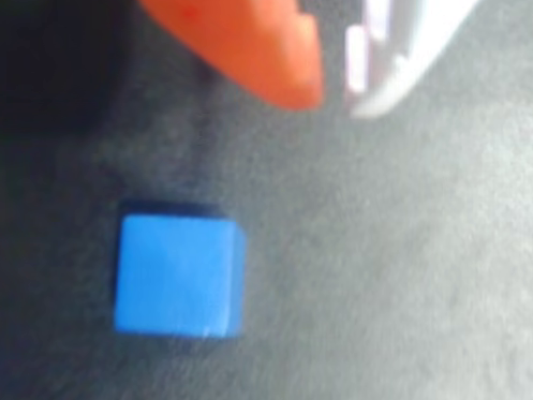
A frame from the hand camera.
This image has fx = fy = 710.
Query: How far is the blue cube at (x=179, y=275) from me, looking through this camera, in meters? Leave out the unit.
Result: 0.195
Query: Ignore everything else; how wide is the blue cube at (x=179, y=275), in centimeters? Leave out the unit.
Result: 4.0
